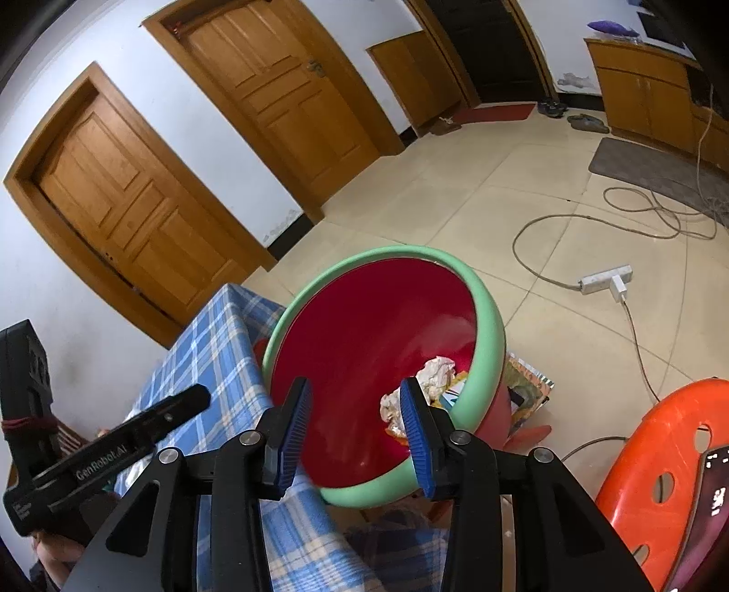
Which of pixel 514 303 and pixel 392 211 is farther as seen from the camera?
pixel 392 211

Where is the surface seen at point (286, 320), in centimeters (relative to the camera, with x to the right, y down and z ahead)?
(-8.3, 1.0, 31.8)

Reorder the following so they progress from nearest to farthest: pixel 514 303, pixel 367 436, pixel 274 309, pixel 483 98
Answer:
1. pixel 367 436
2. pixel 274 309
3. pixel 514 303
4. pixel 483 98

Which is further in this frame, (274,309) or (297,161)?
(297,161)

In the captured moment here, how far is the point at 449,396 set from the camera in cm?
35.6

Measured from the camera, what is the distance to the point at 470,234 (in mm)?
1020

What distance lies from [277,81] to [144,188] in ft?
3.858

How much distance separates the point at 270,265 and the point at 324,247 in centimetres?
46.0

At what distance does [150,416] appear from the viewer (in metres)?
0.117

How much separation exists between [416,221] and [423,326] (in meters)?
1.029

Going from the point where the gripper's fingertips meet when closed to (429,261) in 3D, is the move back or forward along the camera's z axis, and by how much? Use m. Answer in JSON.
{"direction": "forward", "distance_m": 0.123}

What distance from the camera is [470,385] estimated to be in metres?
0.145

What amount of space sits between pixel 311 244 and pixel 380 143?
1.085m

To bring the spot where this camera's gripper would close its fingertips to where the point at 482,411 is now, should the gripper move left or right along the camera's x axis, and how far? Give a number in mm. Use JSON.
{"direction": "right", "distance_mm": 68}

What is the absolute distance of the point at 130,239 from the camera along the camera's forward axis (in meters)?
1.418

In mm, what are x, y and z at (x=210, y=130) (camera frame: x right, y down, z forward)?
(-871, -1065, 1237)

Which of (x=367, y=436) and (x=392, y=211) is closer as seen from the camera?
(x=367, y=436)

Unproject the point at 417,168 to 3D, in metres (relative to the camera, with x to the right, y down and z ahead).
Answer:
(0.378, -0.928, 1.629)

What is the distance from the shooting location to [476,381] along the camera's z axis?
14.5 cm

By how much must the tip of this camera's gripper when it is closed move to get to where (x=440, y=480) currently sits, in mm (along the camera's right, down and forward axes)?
(21, 9, -65)

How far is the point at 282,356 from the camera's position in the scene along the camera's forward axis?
313 mm

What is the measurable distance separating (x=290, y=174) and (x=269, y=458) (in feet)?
6.132

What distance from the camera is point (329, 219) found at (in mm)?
1809

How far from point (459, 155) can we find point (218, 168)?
4.815 ft

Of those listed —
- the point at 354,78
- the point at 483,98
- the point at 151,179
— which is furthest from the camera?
the point at 483,98

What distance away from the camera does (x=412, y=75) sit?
166.1 centimetres

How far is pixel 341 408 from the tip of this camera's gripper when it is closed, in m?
0.257
